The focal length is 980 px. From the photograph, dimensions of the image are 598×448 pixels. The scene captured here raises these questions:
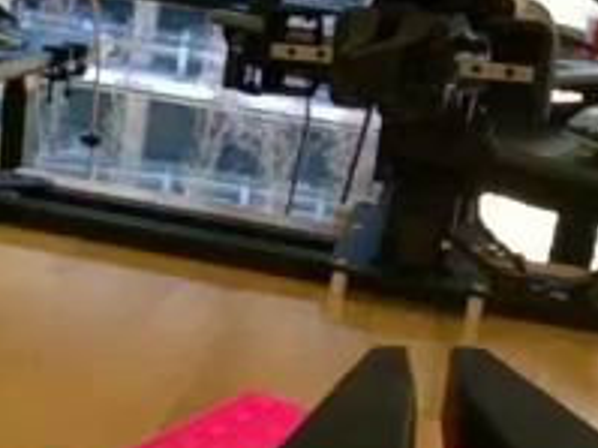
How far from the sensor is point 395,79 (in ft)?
1.839

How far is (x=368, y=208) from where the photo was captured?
2.819 feet

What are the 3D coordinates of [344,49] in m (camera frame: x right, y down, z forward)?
(0.027, -0.100, 0.559)

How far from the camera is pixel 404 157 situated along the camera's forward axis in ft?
2.454

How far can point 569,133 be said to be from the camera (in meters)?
1.049

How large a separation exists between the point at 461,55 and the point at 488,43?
2.0cm

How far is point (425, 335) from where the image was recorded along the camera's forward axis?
688 millimetres

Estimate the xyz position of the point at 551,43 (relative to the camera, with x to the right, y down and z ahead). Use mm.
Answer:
(151, -107, 572)

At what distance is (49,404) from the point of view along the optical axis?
1.675ft

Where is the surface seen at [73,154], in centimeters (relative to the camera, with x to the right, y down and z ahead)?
(-78.0, -24.1, 343.0)

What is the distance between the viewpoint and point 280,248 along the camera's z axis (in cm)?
77.8

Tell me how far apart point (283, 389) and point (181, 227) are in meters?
0.267

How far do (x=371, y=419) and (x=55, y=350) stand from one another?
51.3cm

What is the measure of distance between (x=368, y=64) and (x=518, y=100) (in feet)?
0.346

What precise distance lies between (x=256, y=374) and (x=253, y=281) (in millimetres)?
158

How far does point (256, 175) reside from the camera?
334.3 cm

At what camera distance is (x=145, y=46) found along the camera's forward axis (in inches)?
128.98
